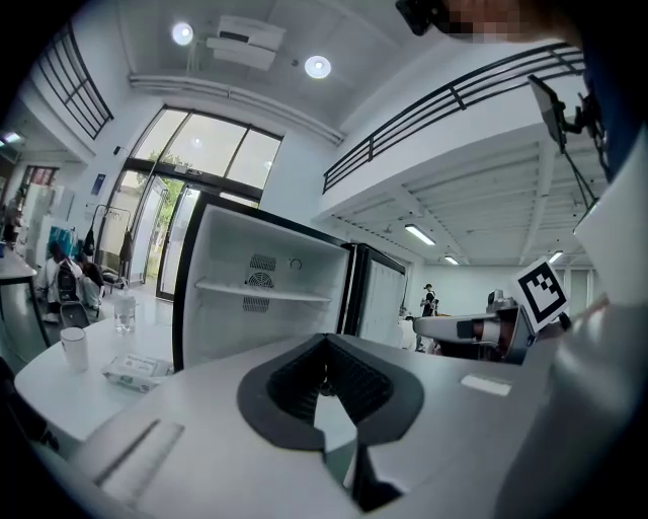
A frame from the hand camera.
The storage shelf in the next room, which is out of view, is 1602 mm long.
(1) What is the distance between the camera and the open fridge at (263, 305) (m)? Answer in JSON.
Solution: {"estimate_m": 0.50}
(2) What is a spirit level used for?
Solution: It is used to check whether a surface is perfectly horizontal or vertical.
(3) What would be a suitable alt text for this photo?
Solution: A fisheye view past a dark gripper toward an open boxy appliance in a bright, high-ceilinged room.
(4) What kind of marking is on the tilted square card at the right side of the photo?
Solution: It has a blocky black-and-white pattern, like a fiducial marker.
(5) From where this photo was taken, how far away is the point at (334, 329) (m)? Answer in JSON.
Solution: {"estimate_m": 0.42}
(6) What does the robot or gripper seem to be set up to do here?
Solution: Handling items around a small appliance
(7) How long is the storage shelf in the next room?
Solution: The storage shelf is 1602 mm long.
